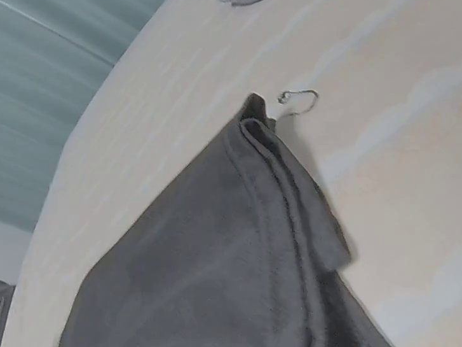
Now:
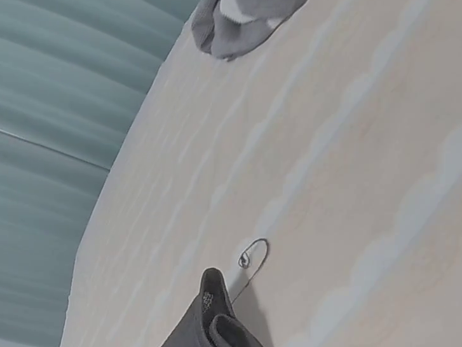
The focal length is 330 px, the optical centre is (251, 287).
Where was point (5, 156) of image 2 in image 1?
[14, 34]
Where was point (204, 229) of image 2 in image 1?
[163, 166]
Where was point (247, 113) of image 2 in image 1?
[223, 69]
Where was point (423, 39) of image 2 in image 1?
[353, 59]
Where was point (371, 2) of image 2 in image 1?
[342, 2]
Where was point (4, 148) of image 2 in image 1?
[14, 26]
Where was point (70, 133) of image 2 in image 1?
[84, 21]
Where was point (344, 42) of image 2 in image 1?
[306, 35]
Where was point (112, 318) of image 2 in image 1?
[83, 219]
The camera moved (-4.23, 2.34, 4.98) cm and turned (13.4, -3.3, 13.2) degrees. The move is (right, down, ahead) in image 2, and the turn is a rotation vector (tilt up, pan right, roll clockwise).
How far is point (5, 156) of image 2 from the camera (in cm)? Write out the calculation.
Match in image 1: (14, 34)
Lens distortion: too large to triangulate
Depth ≈ 130.7 cm
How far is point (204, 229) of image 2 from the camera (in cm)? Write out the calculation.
Match in image 1: (163, 166)
Lens distortion: too large to triangulate
Depth ≈ 25.8 cm
